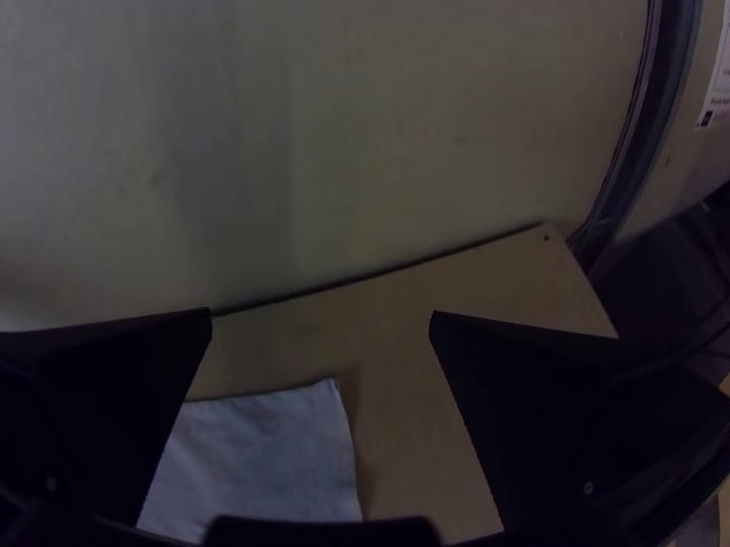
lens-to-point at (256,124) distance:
0.218 m
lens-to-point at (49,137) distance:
0.166 m
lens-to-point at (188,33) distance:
0.152 m
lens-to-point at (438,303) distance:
0.352 m
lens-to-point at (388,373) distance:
0.319 m
